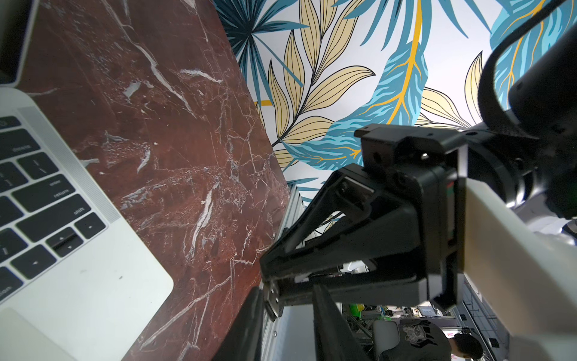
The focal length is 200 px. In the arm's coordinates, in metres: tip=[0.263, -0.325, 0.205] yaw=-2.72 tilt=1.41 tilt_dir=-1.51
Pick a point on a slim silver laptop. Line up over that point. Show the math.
Slim silver laptop: pixel (87, 285)
Where the gripper would land: (72, 321)
Gap right in the picture ≈ -0.003 m
Gap up in the picture ≈ 0.022 m
Picture right, in the arm's axes = (cos(yaw), sin(yaw)) = (cos(-2.72), sin(-2.72)) = (-0.912, -0.409)
Picture up, in the arm's axes = (-sin(yaw), cos(yaw)) = (0.409, -0.912)
Move = gap right * picture right + gap up * picture up = -0.003 * (-0.912, -0.409) + 0.022 * (0.409, -0.912) = (0.012, -0.019) m
Target = tip + move = (0.263, -0.325) + (0.012, -0.019) = (0.275, -0.344) m
Distance to move = sqrt(0.012^2 + (-0.019)^2) = 0.022 m
Lined up before the move (within 0.02 m)? 0.022 >= 0.02, so no
